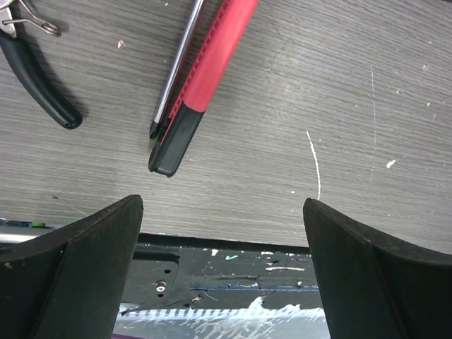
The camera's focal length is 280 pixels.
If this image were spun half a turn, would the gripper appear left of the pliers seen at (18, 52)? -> yes
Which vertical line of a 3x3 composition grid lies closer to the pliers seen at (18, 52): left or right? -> left
